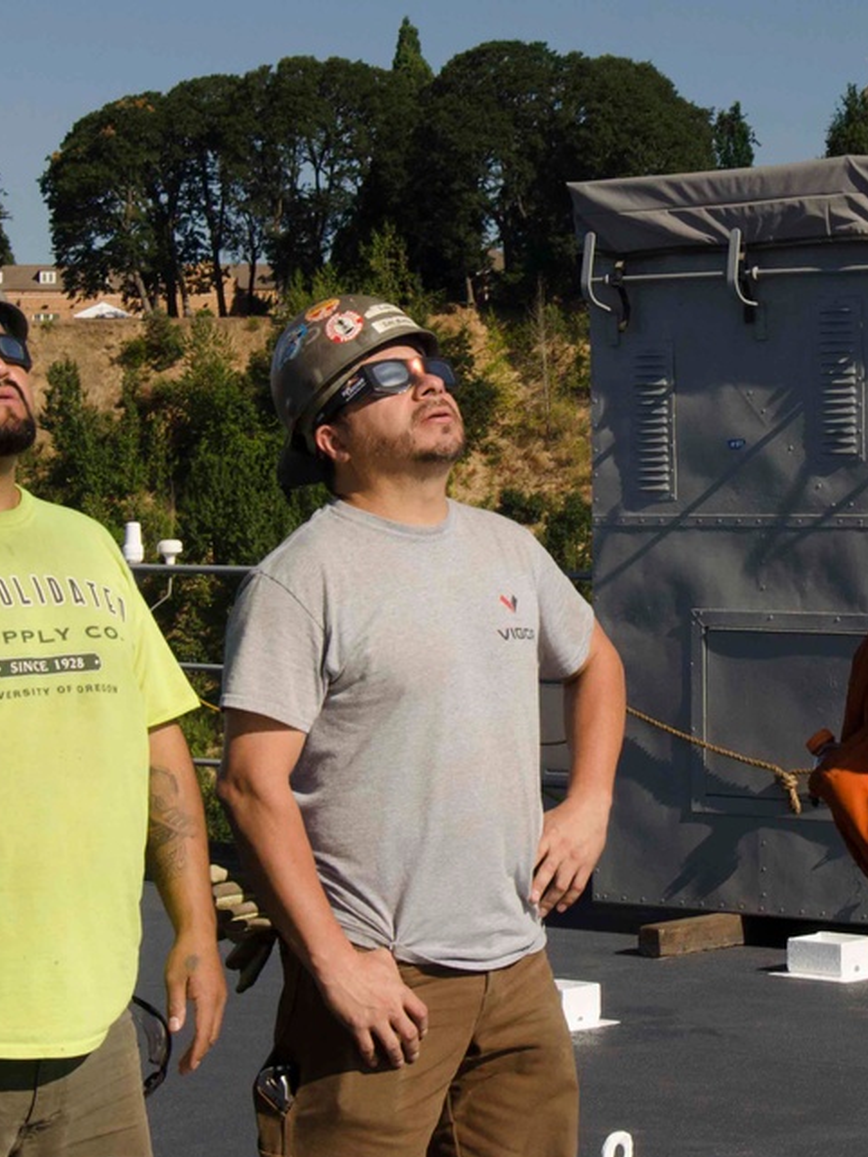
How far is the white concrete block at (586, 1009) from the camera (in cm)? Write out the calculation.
Endpoints: (571, 979), (587, 1032)
Physical span ≈ 15.8 cm
Span in pixels = √((587 - 571)² + (1032 - 979)²) = 55 px
Focal length ≈ 2220 px
Distance = focal length · physical span / span in pixels = 2220 · 15.8 / 55 = 637.7 cm
